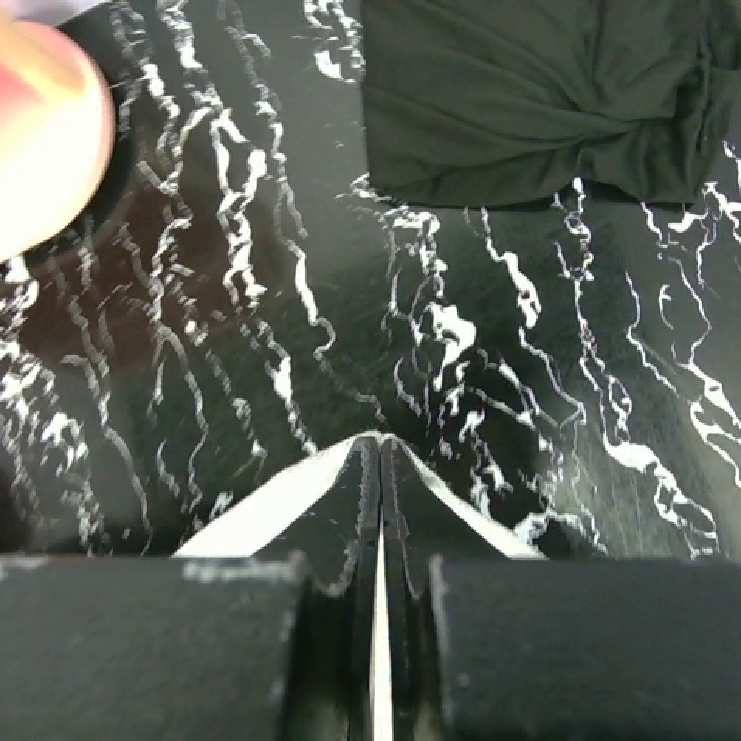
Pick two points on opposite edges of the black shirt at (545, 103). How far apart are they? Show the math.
Actual size: about 23.2 cm
Edge pixels: (363, 103), (734, 103)
Size in pixels = 734 - 363 = 371 px
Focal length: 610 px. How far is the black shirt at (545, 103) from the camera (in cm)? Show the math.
Depth = focal length * actual size / size in pixels = 610 * 23.2 / 371 = 38.1 cm
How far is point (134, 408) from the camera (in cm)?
45.9
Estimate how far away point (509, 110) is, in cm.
36.5
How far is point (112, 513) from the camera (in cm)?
45.7
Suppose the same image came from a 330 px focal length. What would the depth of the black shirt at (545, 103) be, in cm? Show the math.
Depth = focal length * actual size / size in pixels = 330 * 23.2 / 371 = 20.6 cm
